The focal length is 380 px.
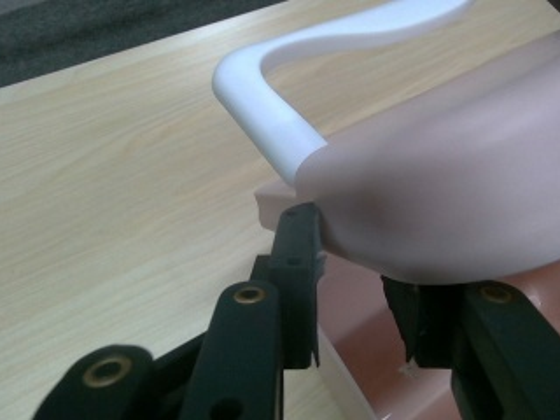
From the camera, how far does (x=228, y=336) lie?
62mm

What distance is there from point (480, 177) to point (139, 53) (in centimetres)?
41.9

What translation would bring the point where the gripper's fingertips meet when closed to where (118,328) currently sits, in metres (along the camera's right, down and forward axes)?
(-0.144, 0.084, 0.192)

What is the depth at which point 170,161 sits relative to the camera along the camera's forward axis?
0.36m

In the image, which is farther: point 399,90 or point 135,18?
point 135,18

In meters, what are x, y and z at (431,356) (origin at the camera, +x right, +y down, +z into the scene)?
(0.032, 0.031, 0.078)

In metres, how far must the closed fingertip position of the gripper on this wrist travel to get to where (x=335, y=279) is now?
0.22

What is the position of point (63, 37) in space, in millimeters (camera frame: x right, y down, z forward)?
(-655, -527, 1219)

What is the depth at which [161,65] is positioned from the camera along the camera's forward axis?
15.84 inches

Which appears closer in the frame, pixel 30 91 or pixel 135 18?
pixel 30 91

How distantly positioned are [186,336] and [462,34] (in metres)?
0.46

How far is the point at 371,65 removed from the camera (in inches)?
16.48

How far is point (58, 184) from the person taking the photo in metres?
0.35

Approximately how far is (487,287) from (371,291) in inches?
10.13

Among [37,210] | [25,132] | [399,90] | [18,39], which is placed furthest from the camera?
[18,39]

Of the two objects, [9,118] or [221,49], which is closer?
[9,118]

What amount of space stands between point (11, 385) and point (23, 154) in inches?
7.49

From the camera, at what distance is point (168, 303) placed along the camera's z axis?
0.31m

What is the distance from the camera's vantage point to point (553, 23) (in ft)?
1.53

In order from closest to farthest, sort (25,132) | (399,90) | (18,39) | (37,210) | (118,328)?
(118,328), (37,210), (25,132), (399,90), (18,39)

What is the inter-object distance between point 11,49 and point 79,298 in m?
1.21

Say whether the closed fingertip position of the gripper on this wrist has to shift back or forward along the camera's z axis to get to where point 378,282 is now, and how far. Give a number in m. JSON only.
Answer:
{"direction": "forward", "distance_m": 0.211}

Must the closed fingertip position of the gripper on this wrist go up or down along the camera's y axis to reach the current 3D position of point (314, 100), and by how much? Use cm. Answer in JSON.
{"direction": "up", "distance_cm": 12.2}

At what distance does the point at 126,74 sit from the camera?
15.56 inches

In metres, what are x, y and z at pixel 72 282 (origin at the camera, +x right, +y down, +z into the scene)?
(-0.163, 0.058, 0.315)

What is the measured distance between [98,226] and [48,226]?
0.04 meters

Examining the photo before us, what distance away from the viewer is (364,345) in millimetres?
301
